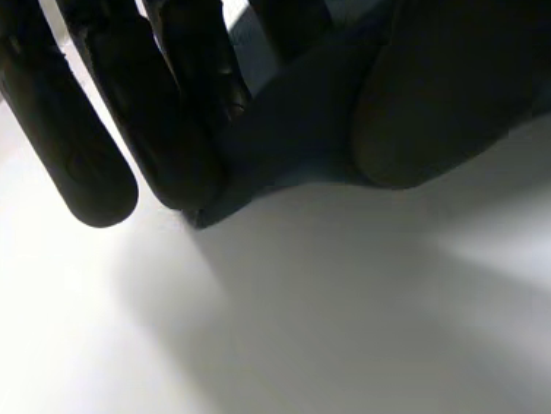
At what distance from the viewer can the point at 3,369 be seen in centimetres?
24.6

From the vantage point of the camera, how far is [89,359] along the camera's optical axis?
0.216 meters

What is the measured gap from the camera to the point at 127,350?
0.684 ft

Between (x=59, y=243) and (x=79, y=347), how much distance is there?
8.6 cm

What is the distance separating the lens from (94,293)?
0.246 m

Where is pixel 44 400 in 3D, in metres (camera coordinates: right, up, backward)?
(-0.089, -0.074, -0.215)

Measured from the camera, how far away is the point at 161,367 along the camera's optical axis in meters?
0.194

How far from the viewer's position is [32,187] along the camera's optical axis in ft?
1.204

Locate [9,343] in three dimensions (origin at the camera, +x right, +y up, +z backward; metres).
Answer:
(-0.122, -0.063, -0.257)

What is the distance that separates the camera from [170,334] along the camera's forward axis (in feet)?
0.665

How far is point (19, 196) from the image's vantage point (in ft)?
1.213

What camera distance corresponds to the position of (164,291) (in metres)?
0.221

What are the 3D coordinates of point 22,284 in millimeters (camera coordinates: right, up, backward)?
(-129, -40, -288)
